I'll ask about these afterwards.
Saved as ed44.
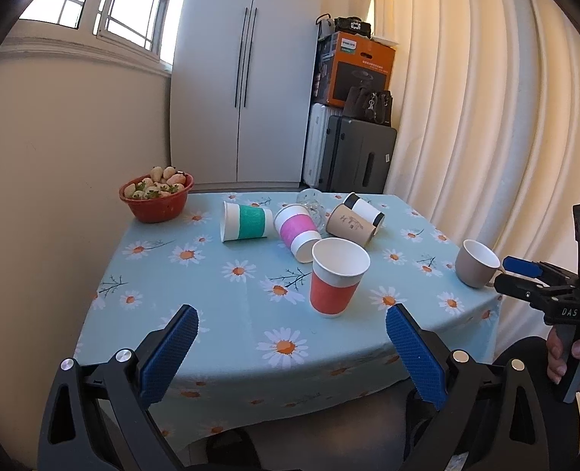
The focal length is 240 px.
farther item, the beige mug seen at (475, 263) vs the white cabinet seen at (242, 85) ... The white cabinet
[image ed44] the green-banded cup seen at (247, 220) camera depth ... 16 inches
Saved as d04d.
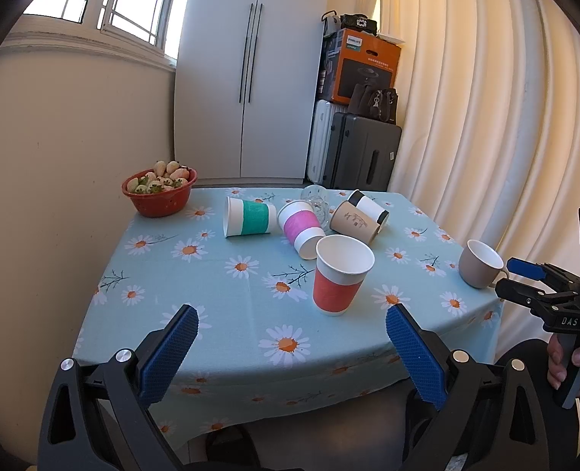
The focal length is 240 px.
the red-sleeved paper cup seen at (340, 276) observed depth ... 10 inches
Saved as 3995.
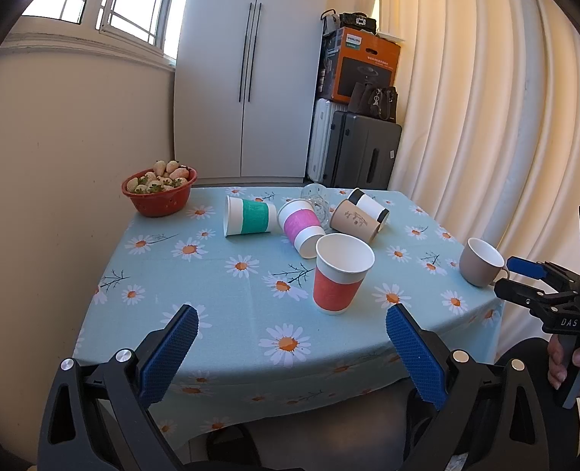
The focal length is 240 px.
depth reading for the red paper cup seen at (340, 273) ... 10 inches
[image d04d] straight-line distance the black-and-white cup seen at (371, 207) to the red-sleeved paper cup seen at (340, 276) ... 11 inches
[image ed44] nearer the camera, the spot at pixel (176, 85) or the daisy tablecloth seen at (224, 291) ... The daisy tablecloth seen at (224, 291)
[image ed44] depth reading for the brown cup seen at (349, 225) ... 18 inches
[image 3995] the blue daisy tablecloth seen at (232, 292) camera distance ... 13 inches
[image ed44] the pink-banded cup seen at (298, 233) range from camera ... 15 inches
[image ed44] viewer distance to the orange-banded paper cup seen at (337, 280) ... 10 inches
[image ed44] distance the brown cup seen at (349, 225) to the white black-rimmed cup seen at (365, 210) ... 3 inches
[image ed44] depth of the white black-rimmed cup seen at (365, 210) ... 20 inches
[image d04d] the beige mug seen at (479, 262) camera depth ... 13 inches
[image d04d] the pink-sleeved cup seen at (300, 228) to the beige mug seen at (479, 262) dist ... 14 inches
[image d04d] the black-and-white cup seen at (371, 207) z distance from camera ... 19 inches
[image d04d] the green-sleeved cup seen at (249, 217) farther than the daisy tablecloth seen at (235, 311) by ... 5 inches
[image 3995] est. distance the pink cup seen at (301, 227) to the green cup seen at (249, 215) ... 4 inches
